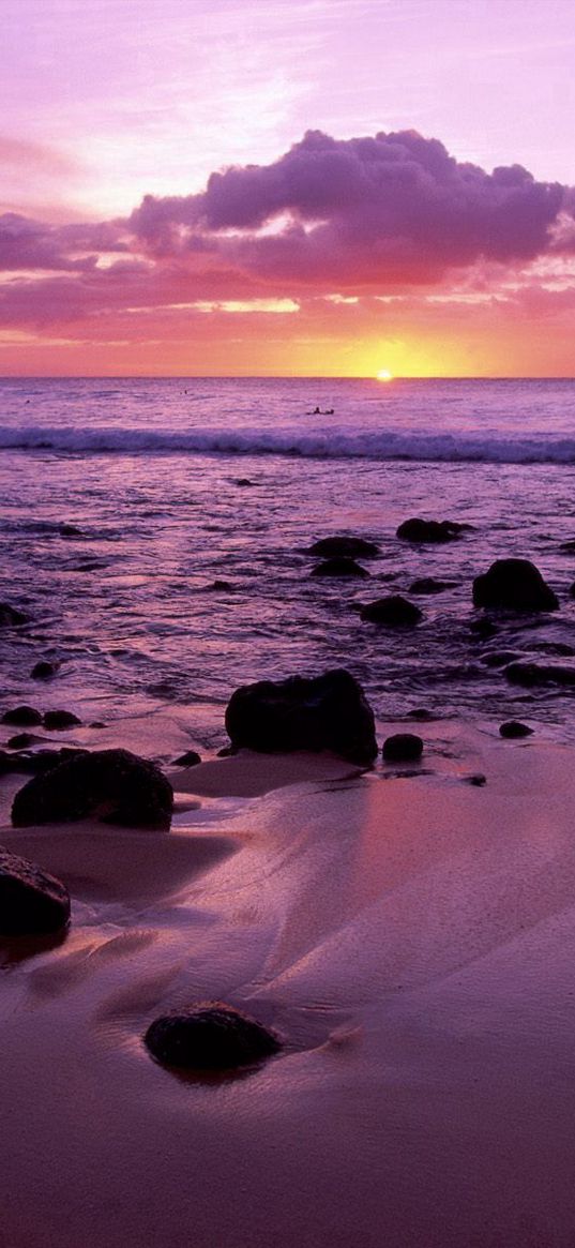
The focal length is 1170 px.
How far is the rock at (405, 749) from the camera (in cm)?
630.5
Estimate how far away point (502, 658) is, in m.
9.062
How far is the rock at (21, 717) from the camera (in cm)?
703.1
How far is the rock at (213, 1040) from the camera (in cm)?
317.4
